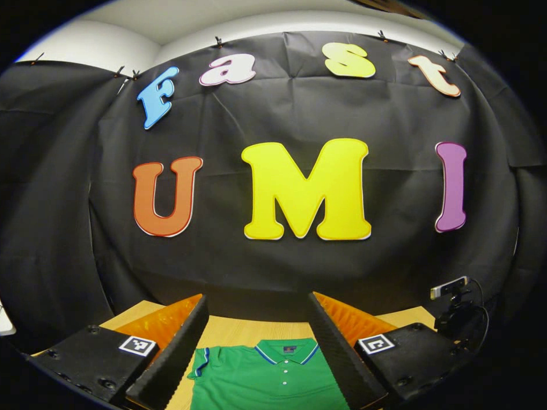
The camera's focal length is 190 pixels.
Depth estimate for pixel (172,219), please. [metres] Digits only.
0.470
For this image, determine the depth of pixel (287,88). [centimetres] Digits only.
40.2
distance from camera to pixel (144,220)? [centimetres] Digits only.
47.8
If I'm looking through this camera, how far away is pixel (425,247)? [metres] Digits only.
0.400
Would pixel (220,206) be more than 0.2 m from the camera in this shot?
Yes
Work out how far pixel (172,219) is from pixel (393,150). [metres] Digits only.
0.642
